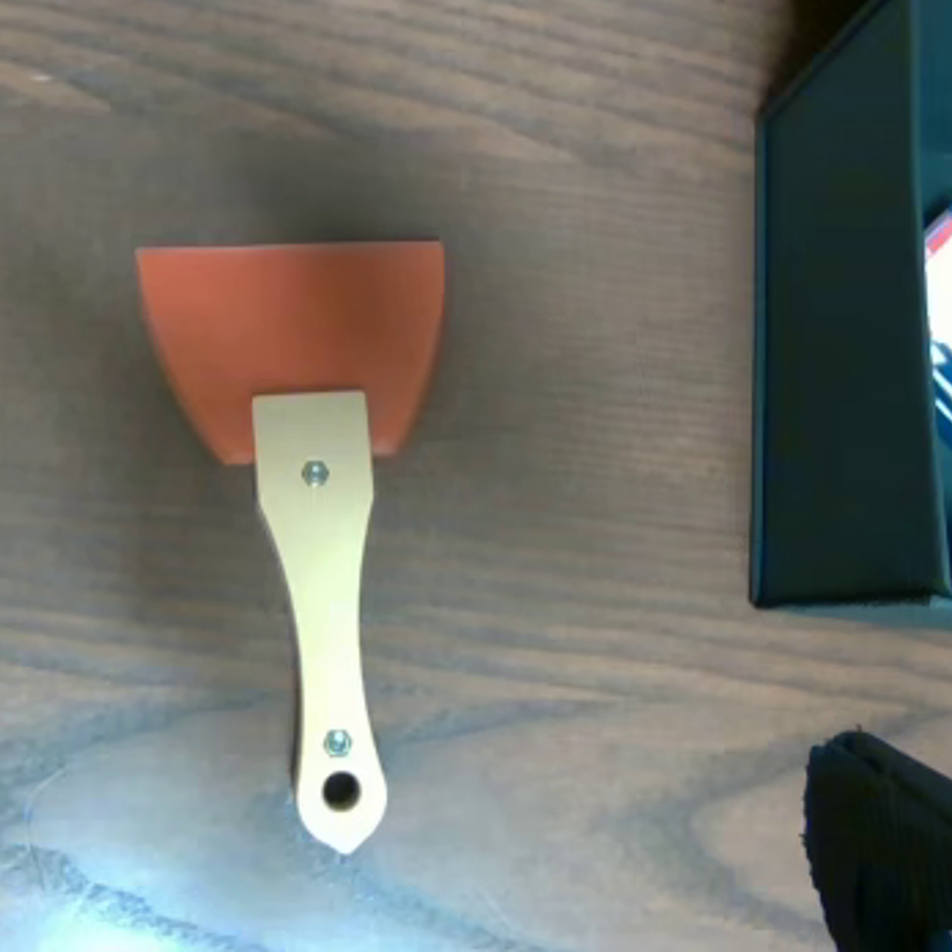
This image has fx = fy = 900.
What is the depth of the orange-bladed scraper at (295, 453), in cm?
26.6
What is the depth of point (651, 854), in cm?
26.6
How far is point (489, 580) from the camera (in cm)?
27.6
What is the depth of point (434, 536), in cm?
27.6
